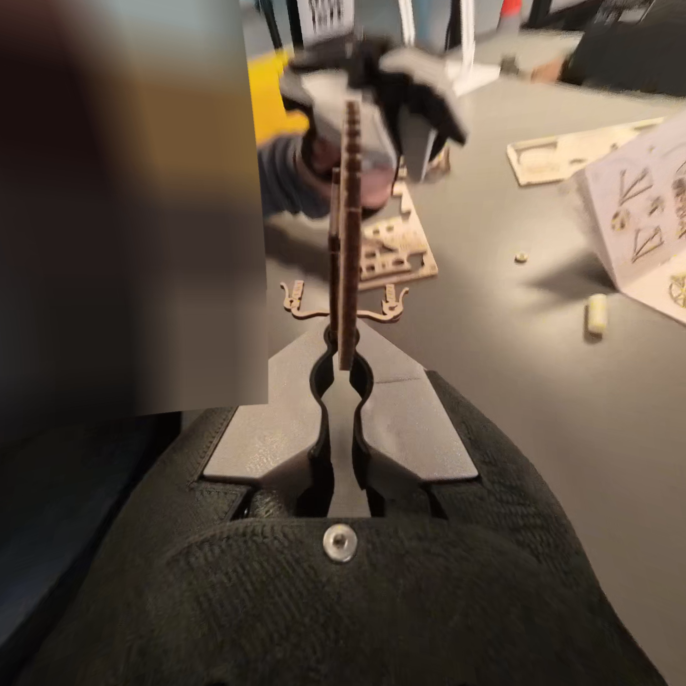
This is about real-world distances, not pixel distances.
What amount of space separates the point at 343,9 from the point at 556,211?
0.232 meters

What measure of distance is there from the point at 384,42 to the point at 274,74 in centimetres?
50.7

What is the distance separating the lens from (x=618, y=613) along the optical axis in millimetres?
117

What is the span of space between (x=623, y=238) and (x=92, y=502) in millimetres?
426

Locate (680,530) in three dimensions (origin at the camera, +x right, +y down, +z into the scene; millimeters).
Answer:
(148, 82, 126)

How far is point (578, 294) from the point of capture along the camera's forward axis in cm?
20.7

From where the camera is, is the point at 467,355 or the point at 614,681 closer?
the point at 614,681

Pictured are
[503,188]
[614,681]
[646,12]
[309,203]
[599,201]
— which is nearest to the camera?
[614,681]

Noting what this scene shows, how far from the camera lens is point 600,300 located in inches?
7.51

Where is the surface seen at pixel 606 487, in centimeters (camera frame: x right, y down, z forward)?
(12.9, 7.1, 14.1)

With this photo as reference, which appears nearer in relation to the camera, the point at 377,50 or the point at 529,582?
the point at 529,582

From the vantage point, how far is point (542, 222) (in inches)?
10.24

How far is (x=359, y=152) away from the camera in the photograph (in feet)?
0.274

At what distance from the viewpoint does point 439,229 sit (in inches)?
11.31

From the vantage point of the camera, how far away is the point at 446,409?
8.2cm

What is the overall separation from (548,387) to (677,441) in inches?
2.26

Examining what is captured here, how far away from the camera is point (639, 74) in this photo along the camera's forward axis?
1.344ft
